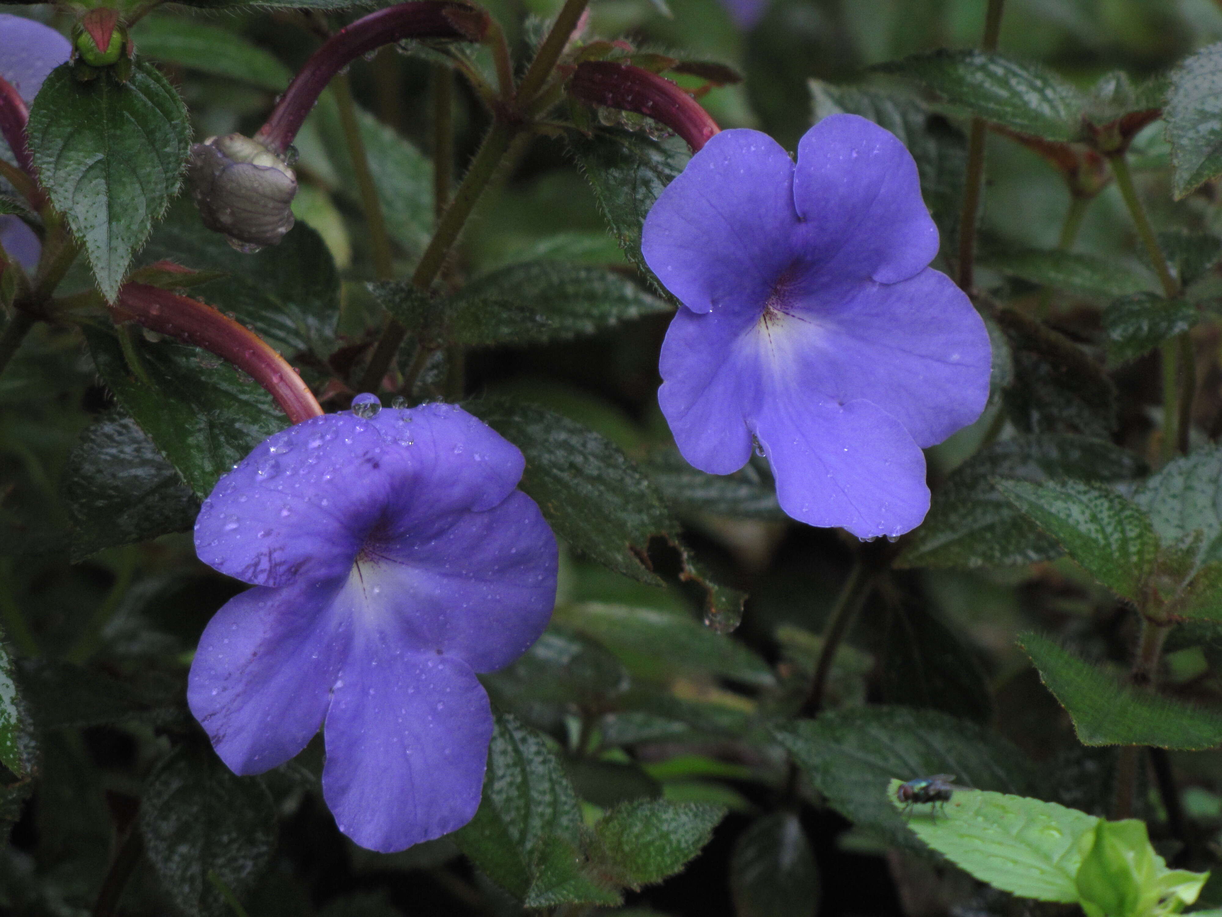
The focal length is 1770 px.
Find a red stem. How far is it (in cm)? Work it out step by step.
Location: (220, 343)
Edges: (125, 286), (320, 409)
Size in pixels = sqrt((320 - 125)**2 + (409 - 286)**2) = 231 px
Physical size ~ 2.8 cm
Distance = focal length * physical size / size in pixels = 1770 * 2.8 / 231 = 21.5 cm
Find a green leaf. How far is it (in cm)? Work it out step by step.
Location: (901, 755)
Edges: (793, 757), (1028, 762)
Size in pixels = sqrt((1028 - 793)**2 + (762 - 757)**2) = 235 px
Physical size ~ 3.4 cm
Distance = focal length * physical size / size in pixels = 1770 * 3.4 / 235 = 25.6 cm
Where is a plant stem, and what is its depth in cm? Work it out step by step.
Location: (444, 241)
Edges: (363, 390), (507, 124)
Size in pixels = sqrt((507 - 363)**2 + (390 - 124)**2) = 302 px
Physical size ~ 4.2 cm
Distance = focal length * physical size / size in pixels = 1770 * 4.2 / 302 = 24.6 cm
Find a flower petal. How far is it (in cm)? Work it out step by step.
Location: (900, 351)
Edges: (785, 322), (988, 378)
Size in pixels = sqrt((988 - 785)**2 + (378 - 322)**2) = 211 px
Physical size ~ 2.6 cm
Distance = focal length * physical size / size in pixels = 1770 * 2.6 / 211 = 21.8 cm
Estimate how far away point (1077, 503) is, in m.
0.234
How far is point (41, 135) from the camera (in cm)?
20.4
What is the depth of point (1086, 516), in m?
0.234
